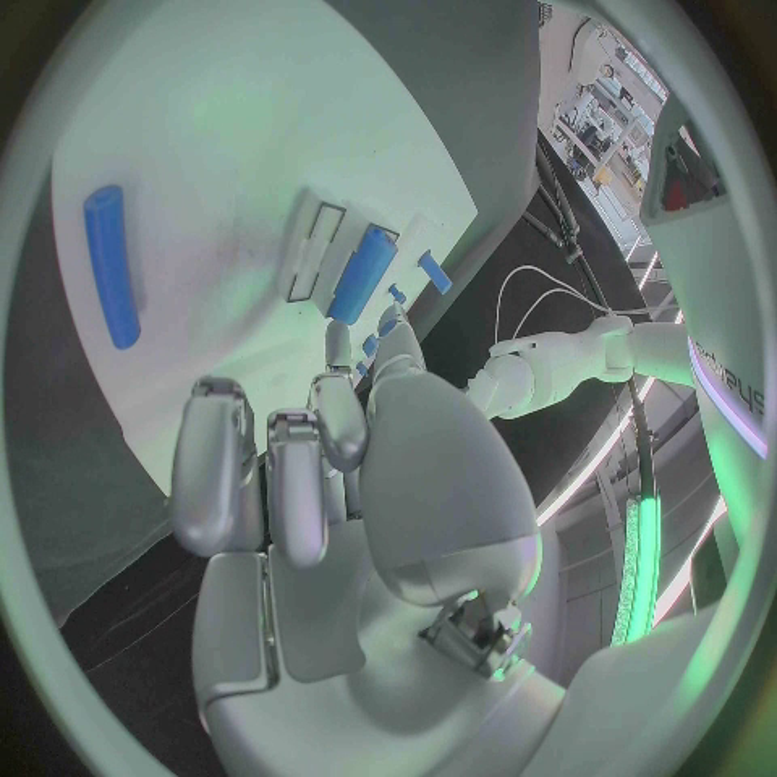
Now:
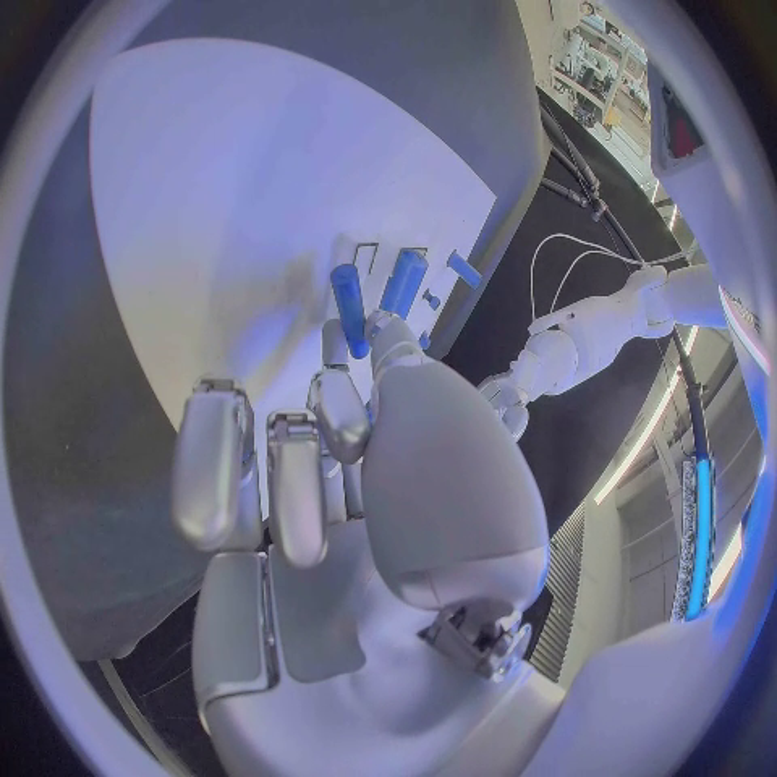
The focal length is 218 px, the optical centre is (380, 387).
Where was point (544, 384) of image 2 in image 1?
[499, 406]
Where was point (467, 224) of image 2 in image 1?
[444, 228]
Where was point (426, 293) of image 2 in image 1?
[392, 287]
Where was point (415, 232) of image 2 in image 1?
[390, 216]
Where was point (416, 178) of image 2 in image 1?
[401, 159]
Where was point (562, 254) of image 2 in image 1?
[531, 287]
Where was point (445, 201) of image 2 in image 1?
[427, 195]
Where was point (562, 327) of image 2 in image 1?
[522, 355]
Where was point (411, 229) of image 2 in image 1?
[387, 211]
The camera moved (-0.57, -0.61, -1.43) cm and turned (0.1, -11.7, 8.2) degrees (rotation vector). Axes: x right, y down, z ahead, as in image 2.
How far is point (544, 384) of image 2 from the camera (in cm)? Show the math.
In image 1: (499, 406)
Lens distortion: too large to triangulate
Depth: about 30.1 cm
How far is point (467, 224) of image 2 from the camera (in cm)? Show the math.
In image 1: (444, 228)
Lens distortion: too large to triangulate
Depth: about 22.8 cm
